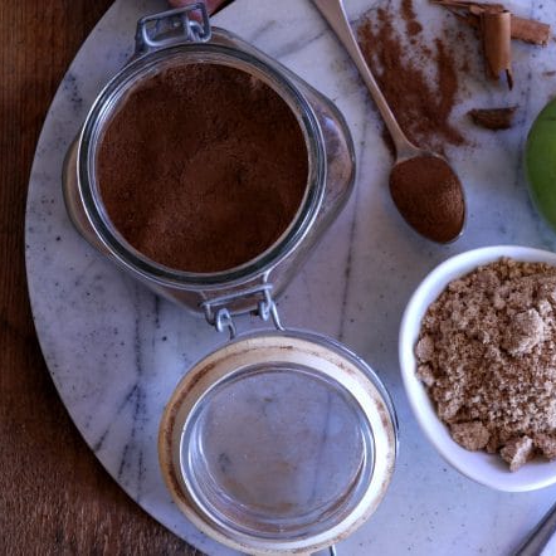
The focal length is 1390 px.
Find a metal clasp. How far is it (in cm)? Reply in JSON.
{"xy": [262, 310], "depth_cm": 56.2}
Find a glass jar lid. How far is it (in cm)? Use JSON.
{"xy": [279, 442], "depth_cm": 57.2}
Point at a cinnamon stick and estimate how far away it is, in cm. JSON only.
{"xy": [497, 44], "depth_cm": 58.8}
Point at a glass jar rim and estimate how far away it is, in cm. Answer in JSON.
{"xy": [150, 69], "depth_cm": 54.8}
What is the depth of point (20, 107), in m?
0.615
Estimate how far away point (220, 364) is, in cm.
54.7
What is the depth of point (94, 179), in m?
0.540
